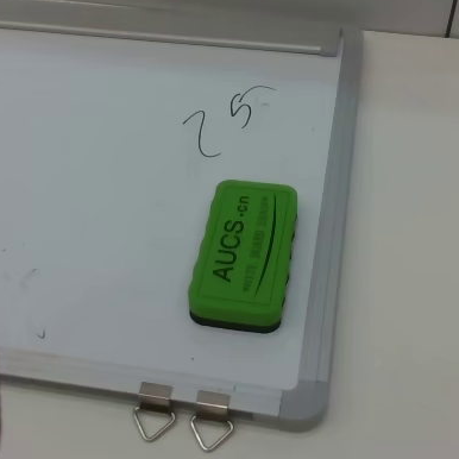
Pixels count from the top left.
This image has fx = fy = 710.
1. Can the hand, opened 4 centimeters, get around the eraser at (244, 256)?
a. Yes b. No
b.
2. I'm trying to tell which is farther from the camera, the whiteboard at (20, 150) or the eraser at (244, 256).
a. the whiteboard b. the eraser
a.
